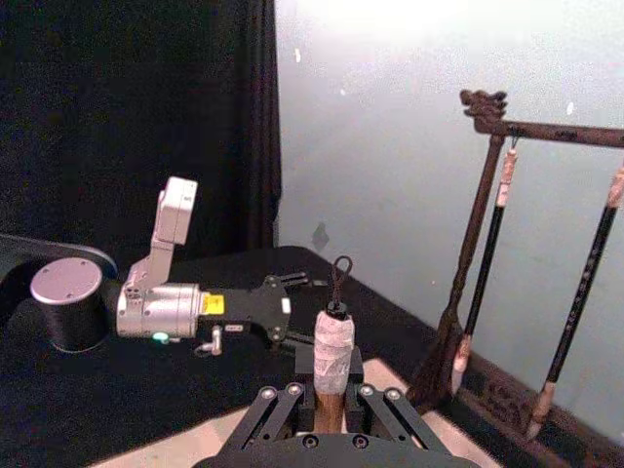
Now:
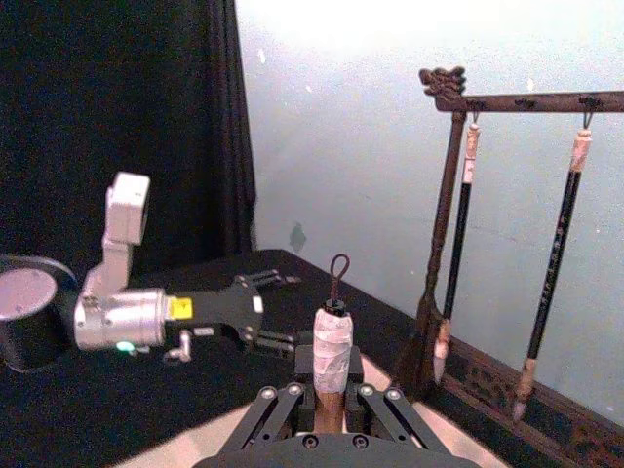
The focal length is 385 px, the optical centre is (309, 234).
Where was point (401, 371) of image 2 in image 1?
[419, 380]
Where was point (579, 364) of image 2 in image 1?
[598, 389]
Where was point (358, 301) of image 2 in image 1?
[380, 308]
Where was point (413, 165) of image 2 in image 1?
[444, 177]
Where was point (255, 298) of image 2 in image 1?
[284, 300]
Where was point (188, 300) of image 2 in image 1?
[221, 297]
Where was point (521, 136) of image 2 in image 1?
[556, 158]
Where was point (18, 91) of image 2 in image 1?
[65, 81]
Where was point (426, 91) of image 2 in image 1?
[465, 111]
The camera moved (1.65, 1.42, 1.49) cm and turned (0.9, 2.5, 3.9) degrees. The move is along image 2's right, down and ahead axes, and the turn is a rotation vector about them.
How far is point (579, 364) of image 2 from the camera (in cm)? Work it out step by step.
Same point in image 1: (598, 389)
Lens distortion: small
Without the rotation = (598, 389) rotated by (-0.9, -2.5, -3.9) degrees = (584, 372)
Disparity in y = 372 - 364 = 8 px, too small to triangulate
Depth: about 44.8 cm
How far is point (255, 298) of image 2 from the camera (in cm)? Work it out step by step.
Same point in image 1: (284, 300)
Lens distortion: small
Without the rotation = (284, 300) rotated by (-0.9, -2.5, -3.9) degrees = (272, 309)
Disparity in x = 272 - 255 = 17 px
Pixels from centre = 272 - 309 = -37 px
Depth = (focal length * move right - pixels from centre * move ahead) / disparity = (385 * 1.65 - (-37) * 1.49) / 17 = (635.25 - (-55.13)) / 17 = 690.38 / 17 = 40.6 cm
